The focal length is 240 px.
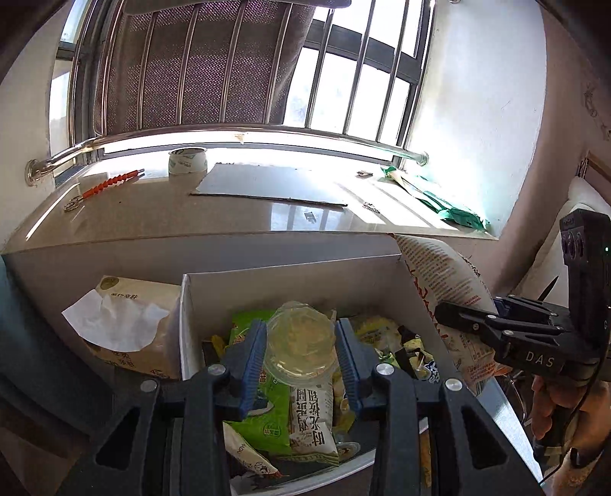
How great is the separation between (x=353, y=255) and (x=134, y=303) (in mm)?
313

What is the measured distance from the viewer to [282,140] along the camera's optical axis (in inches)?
27.24

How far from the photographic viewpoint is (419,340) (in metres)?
0.25

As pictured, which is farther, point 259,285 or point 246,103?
point 246,103

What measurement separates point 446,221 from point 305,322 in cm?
52.7

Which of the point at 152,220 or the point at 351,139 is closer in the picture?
the point at 152,220

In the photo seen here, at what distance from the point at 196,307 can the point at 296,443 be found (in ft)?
0.57

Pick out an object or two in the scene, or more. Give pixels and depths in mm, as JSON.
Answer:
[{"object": "white packet", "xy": [313, 420], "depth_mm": 176}, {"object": "ledge", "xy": [172, 214], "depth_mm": 304}, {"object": "grey board", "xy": [271, 185], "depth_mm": 433}, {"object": "open white box", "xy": [290, 282], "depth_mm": 263}, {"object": "tape roll", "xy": [187, 160], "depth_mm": 435}, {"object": "tissue pack", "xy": [130, 324], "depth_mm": 190}]

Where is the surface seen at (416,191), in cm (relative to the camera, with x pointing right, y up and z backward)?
(32.7, 20.8, -58.7)

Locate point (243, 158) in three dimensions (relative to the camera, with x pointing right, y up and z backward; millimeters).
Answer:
(-160, 297, -596)

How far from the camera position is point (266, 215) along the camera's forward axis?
1.116ft

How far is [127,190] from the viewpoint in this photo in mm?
357

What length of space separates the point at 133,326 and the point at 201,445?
208mm

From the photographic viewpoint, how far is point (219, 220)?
0.31 metres

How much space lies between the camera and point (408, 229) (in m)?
0.39

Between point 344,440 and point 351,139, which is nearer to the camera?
point 344,440

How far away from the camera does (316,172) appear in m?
0.57

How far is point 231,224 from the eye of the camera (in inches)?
12.02
